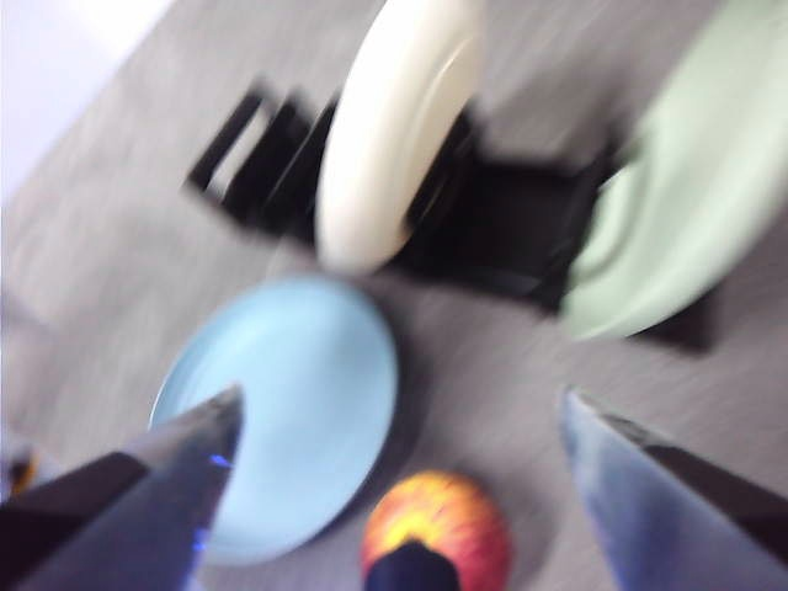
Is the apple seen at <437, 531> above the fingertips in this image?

No.

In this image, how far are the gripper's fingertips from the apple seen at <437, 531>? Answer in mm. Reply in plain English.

The apple seen at <437, 531> is located 156 mm from the end effector's fingertips.

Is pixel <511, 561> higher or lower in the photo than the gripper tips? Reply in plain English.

Pixel <511, 561> is lower in the photo.

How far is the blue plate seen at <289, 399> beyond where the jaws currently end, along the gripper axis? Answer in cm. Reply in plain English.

Looking down the gripper's axis, the fingertips are behind the blue plate seen at <289, 399> by 23.4 cm.

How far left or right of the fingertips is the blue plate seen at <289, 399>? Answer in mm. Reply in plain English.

The left-right offset of the blue plate seen at <289, 399> with respect to the end effector is 82 mm left.

